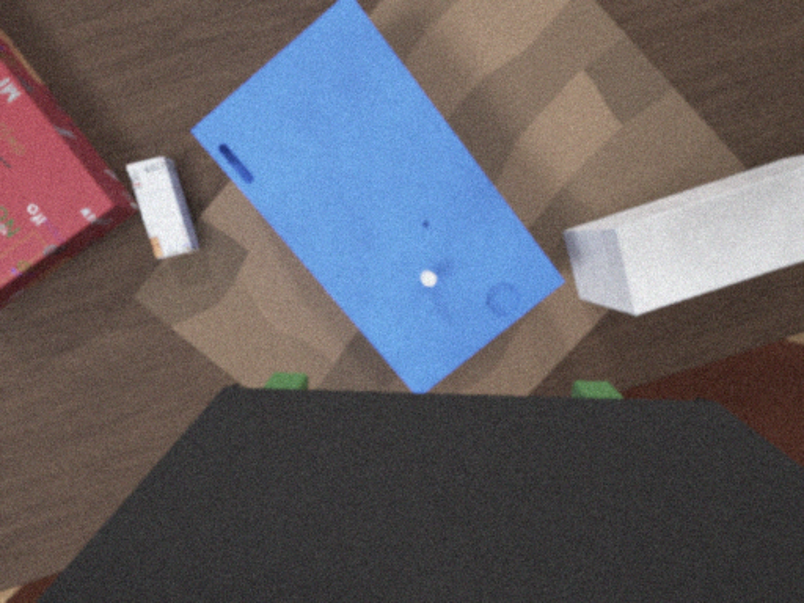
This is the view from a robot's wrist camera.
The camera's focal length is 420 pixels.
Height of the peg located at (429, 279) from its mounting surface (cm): 1.5
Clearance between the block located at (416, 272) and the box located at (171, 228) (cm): 4.0
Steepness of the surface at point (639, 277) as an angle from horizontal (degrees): 0
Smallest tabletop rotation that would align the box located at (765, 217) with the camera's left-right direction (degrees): 18
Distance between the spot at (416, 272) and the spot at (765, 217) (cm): 21.4
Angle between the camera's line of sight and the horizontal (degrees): 81
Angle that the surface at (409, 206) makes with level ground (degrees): 0
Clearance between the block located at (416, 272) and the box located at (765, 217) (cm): 3.1
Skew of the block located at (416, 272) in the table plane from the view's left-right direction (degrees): 51
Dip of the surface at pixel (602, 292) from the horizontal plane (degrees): 90
